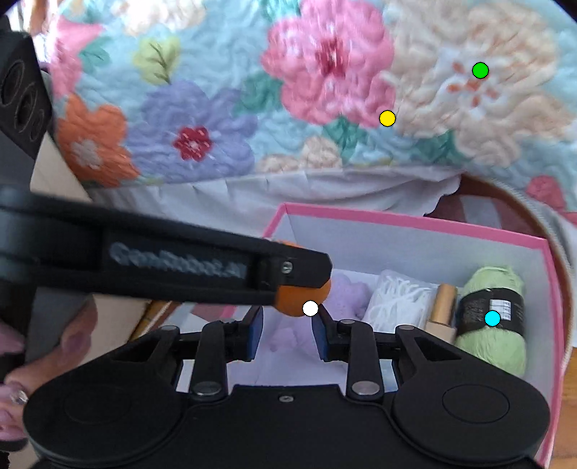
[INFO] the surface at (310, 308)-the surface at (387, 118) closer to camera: The surface at (310, 308)
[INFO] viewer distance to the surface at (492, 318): 17.9 cm
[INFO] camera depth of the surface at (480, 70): 11.4 cm
